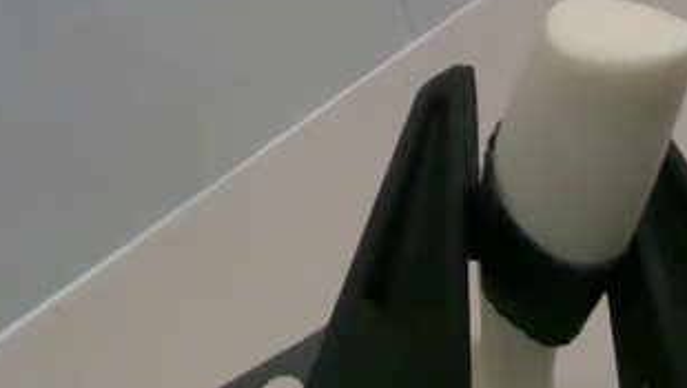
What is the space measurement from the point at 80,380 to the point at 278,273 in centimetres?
15.8

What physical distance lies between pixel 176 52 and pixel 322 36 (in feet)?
0.461

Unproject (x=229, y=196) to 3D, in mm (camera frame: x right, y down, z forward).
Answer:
(-101, 0, 693)

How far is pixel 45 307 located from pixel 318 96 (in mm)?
290

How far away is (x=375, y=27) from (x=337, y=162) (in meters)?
0.146

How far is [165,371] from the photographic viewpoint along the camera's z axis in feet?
1.863

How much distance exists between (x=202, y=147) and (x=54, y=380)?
0.212m

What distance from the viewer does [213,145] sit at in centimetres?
67.7

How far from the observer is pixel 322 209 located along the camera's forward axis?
0.639 meters

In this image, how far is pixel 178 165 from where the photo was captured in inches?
26.13

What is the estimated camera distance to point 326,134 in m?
0.705

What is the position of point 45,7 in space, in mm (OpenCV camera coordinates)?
(-210, -135, 557)

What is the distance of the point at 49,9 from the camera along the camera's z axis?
0.558 metres

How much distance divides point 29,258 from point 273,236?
18.4 cm

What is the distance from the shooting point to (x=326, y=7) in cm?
68.7

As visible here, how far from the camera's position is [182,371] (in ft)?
1.845

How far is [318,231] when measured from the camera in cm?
62.3

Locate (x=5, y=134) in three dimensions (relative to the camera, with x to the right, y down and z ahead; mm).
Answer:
(-240, -45, 575)
